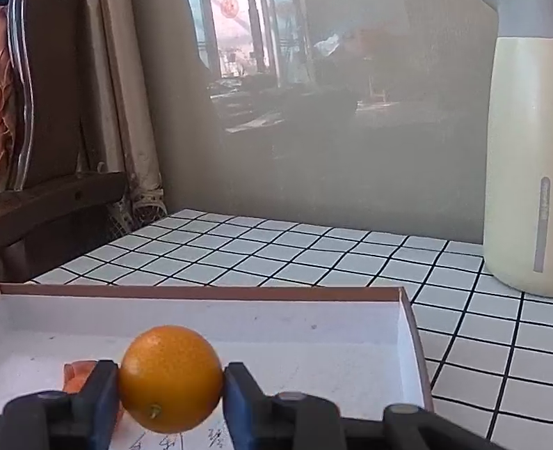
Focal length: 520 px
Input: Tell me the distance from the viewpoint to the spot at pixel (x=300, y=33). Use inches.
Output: Around 24.2 in.
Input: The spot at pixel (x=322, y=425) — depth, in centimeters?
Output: Around 8.6 cm.
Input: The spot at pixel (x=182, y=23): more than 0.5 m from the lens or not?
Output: Yes.
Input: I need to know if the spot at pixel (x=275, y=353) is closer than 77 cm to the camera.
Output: Yes.
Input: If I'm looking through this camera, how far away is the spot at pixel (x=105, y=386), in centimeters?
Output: Around 11.1 cm.
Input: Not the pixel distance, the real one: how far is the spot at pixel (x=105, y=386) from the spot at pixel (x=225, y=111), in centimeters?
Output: Around 62.3 cm.
